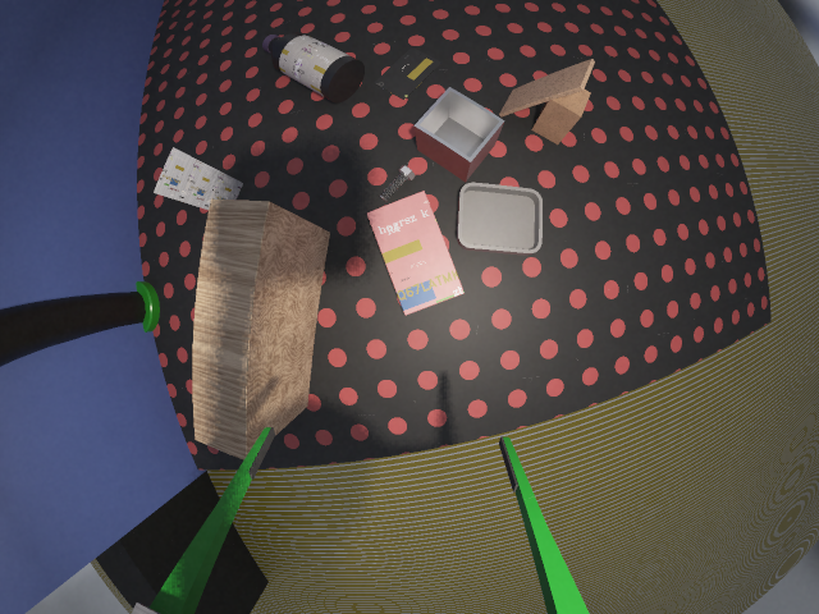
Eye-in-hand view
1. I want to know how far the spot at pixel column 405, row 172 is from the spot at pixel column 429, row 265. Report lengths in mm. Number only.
116
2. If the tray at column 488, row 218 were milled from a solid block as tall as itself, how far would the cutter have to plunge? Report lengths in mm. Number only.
19
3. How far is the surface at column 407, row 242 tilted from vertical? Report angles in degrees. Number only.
90
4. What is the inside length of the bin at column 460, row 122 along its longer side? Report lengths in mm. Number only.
66
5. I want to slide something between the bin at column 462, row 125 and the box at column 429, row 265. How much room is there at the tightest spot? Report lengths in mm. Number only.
44
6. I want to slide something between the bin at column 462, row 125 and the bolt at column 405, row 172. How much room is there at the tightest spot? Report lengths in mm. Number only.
30
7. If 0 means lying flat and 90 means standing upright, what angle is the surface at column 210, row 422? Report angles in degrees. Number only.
0
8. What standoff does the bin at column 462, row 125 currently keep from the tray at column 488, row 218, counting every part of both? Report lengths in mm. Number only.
9
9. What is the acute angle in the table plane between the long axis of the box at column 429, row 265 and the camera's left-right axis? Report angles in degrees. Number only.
69
